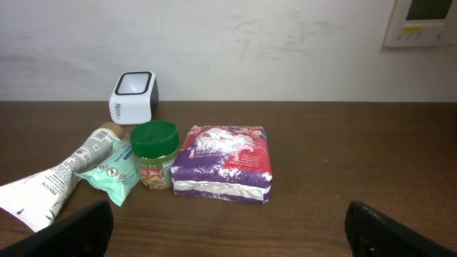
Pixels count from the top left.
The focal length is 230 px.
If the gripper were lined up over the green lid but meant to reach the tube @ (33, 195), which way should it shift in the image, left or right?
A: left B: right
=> A: left
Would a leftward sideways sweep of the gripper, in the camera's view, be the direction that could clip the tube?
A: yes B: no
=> A: yes
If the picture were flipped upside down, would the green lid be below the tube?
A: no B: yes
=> B: yes
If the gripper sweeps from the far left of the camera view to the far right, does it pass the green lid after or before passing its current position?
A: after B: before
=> B: before
